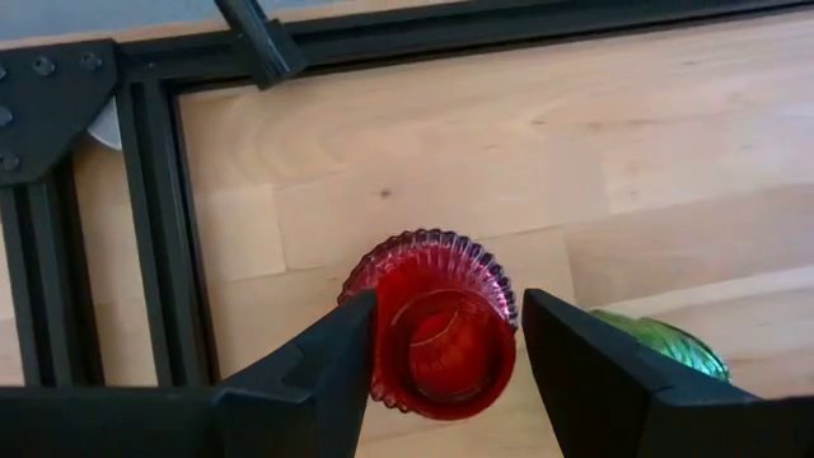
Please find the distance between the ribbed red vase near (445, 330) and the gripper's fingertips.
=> About 0.3 inches.
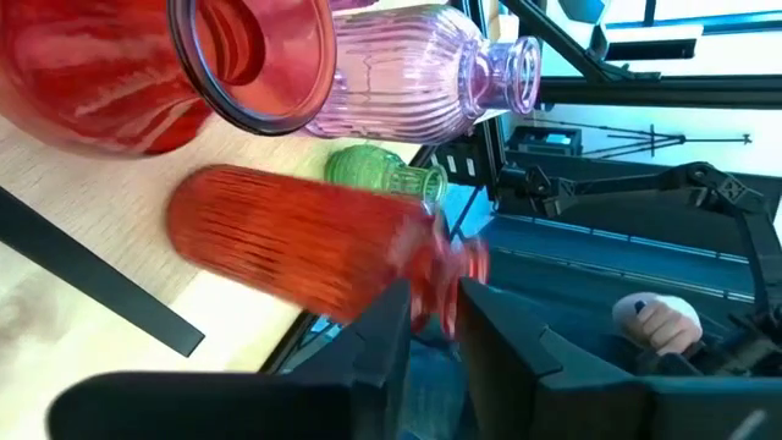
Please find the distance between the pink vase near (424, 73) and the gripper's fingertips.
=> About 4.0 inches.
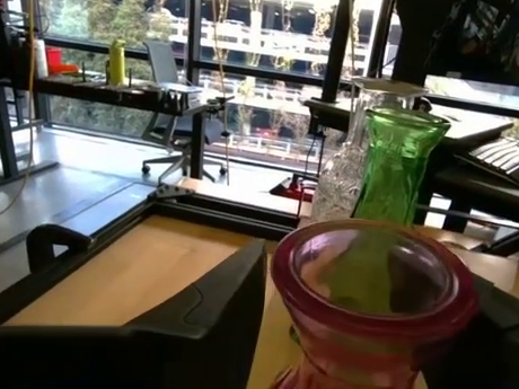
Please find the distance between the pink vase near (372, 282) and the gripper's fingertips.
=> About 0.8 inches.
